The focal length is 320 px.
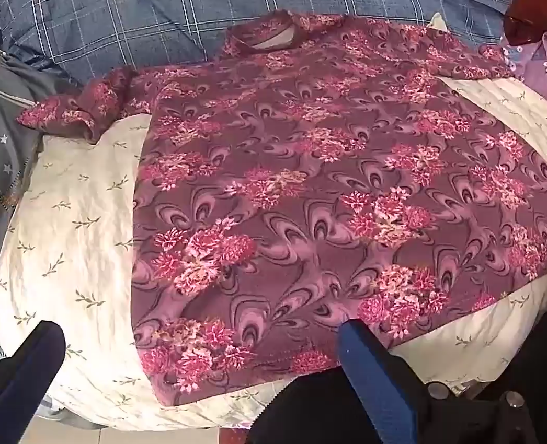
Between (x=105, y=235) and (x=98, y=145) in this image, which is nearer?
(x=105, y=235)

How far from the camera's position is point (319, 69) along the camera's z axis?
419mm

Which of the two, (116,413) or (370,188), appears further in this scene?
(370,188)

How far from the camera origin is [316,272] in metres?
0.209

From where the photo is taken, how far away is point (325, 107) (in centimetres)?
34.3

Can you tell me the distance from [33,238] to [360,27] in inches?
23.74

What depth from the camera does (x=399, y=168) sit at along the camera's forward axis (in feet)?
0.897

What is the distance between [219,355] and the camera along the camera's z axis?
17.9 cm

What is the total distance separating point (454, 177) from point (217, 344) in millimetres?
252

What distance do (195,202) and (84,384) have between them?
164 mm

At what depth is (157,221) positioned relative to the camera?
0.235 metres

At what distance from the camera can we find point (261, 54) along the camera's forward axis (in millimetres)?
466

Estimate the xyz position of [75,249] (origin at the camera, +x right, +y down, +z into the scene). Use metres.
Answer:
(-0.162, 0.023, 0.229)

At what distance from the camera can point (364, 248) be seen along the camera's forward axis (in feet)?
0.723

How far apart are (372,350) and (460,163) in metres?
0.267

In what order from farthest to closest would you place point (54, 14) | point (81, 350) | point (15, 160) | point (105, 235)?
point (54, 14), point (15, 160), point (105, 235), point (81, 350)

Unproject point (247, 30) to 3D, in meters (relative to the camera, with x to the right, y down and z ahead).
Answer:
(-0.030, -0.330, 0.485)

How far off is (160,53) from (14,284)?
477 mm

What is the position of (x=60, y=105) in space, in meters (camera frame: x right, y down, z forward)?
(-0.272, -0.160, 0.337)

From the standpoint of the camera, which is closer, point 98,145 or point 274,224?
point 274,224

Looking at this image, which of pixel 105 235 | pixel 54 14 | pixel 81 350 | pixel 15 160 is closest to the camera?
pixel 81 350

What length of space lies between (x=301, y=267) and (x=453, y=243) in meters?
0.126

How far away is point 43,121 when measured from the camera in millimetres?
343
